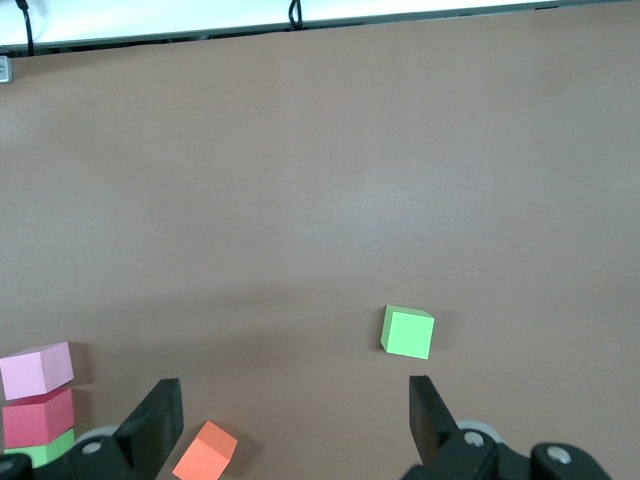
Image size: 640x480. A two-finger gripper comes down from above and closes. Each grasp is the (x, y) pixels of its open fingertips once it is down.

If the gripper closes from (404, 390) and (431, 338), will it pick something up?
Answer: No

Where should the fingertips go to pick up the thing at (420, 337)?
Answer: [[400, 358], [411, 303]]

